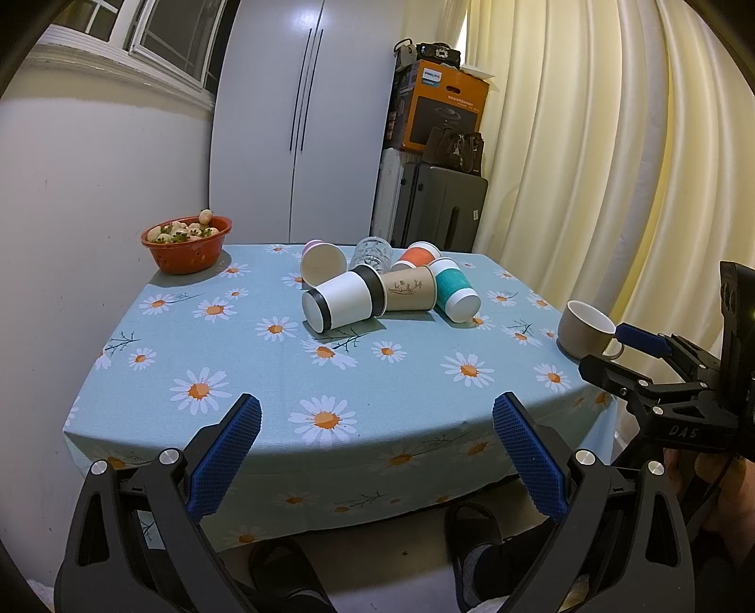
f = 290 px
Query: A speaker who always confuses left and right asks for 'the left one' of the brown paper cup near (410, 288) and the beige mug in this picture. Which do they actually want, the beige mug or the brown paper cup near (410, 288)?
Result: the beige mug
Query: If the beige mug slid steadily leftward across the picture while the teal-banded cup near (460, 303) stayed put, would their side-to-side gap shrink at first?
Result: yes
